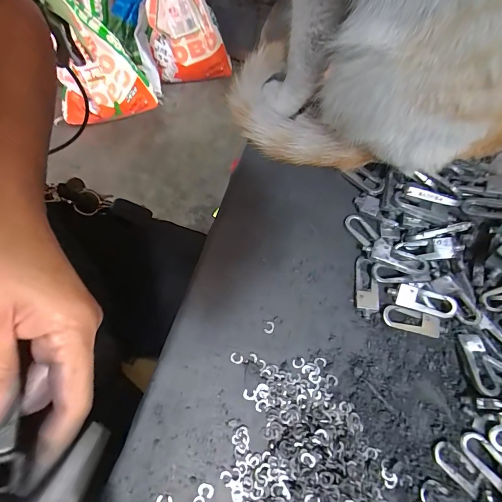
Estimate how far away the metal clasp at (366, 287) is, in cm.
23.2
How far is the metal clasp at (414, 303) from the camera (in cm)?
22.7
